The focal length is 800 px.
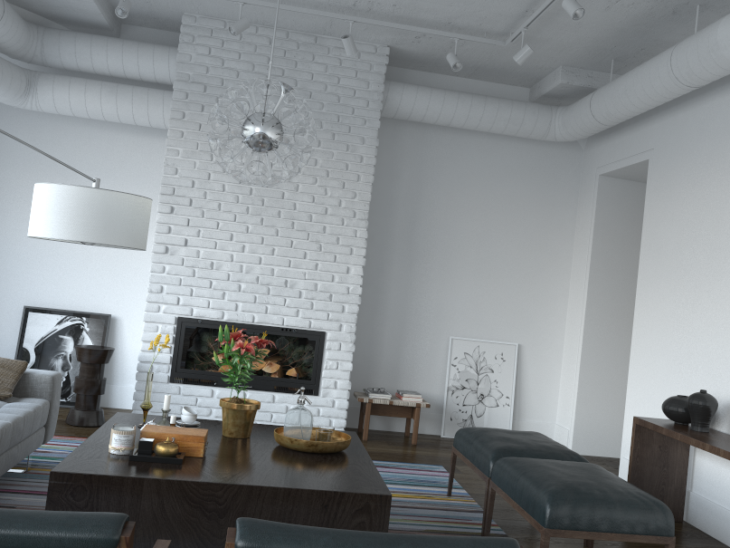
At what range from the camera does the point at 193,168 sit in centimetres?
635

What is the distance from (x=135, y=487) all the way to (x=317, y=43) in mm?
4314

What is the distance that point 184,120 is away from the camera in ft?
20.8

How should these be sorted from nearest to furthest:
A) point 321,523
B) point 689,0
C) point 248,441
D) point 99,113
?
point 321,523
point 248,441
point 689,0
point 99,113

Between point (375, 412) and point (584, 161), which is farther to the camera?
point (584, 161)

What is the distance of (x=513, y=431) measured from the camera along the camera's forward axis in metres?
4.73

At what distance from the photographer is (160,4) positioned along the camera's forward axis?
6228 millimetres

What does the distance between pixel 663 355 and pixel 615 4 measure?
7.81ft

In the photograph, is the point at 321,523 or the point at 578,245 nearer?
the point at 321,523

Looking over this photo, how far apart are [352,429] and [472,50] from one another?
3.35 metres

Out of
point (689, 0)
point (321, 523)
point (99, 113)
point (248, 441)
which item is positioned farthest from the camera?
point (99, 113)

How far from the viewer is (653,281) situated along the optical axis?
5.72 m

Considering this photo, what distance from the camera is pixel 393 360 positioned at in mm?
7126

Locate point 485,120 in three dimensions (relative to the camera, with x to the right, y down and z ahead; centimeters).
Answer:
(103, -131, 677)

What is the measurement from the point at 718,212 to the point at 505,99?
2414 millimetres

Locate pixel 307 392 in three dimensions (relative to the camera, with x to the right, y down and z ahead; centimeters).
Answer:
(-46, 95, 648)

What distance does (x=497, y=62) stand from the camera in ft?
21.8

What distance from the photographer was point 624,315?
697 cm

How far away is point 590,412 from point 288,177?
404 centimetres

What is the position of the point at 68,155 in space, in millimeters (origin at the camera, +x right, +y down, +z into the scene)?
(-2475, -992, 6808)

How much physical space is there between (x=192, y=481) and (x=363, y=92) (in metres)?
4.11

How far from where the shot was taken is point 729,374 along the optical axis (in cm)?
466

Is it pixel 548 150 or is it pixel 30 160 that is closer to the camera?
pixel 30 160
